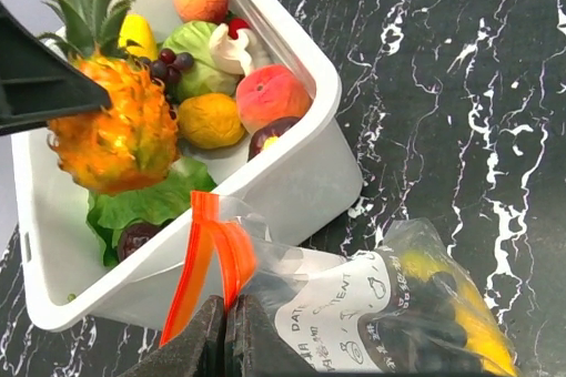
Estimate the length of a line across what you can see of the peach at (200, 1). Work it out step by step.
Actual span ≈ 6.5 cm
Endpoints: (174, 1), (228, 1)
Apparent span = 228 − 174 = 54 px
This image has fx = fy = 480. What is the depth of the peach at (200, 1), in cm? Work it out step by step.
Distance from the camera = focal length × actual span ÷ apparent span = 480 × 6.5 ÷ 54 = 57.8 cm
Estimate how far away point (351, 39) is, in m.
0.542
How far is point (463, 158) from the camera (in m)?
0.416
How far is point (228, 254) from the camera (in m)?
0.141
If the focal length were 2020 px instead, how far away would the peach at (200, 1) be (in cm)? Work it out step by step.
Distance from the camera = focal length × actual span ÷ apparent span = 2020 × 6.5 ÷ 54 = 243.1 cm
